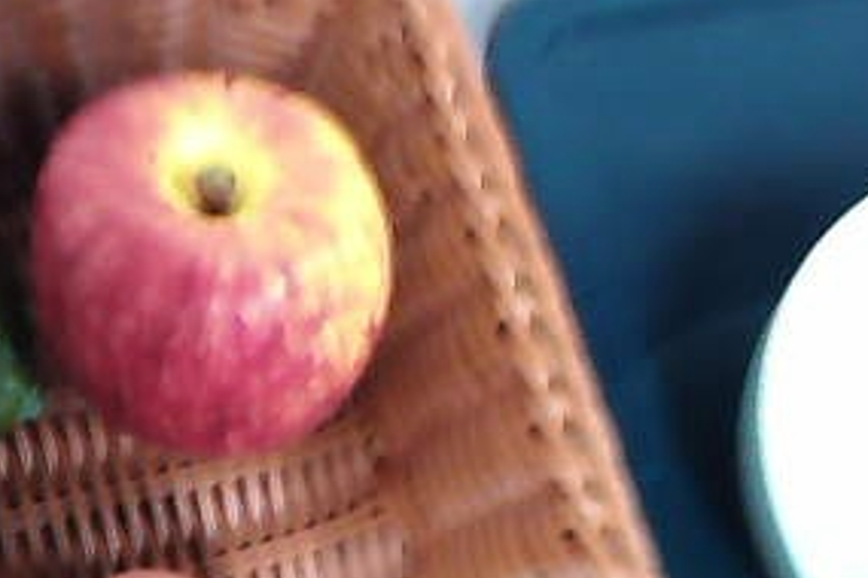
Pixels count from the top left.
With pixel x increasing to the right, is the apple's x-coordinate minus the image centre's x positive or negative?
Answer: negative
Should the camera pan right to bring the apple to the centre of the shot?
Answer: no
